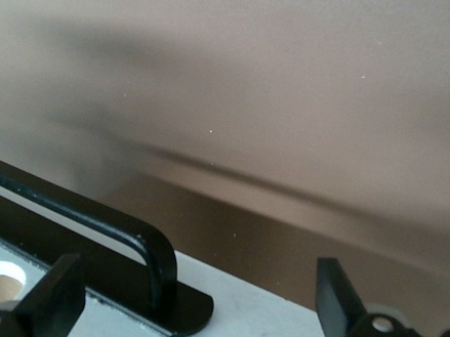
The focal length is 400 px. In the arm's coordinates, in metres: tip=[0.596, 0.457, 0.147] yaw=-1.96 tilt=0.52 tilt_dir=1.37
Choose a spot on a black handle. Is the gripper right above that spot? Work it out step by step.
Black handle: at (123, 227)
Spot straight below the gripper: (311, 165)
Gap right in the image ≈ -0.035 m
Gap up in the image ≈ 0.014 m, ignoring height (the point only appears below the landing spot because of the viewpoint)
Image right, in the arm's axes = (cos(yaw), sin(yaw)) = (cos(-1.96), sin(-1.96)) = (-0.379, -0.925)
Image up, in the arm's axes = (-sin(yaw), cos(yaw)) = (0.925, -0.379)
Move = gap right × image right + gap up × image up = -0.035 × (-0.379, -0.925) + 0.014 × (0.925, -0.379) = (0.026, 0.027) m
Target = tip + move = (0.596, 0.457) + (0.026, 0.027) = (0.622, 0.484) m
Distance to move = √(0.026² + 0.027²) = 0.037 m
Lined up (within 0.02 m)? 0.037 ≥ 0.02, so no
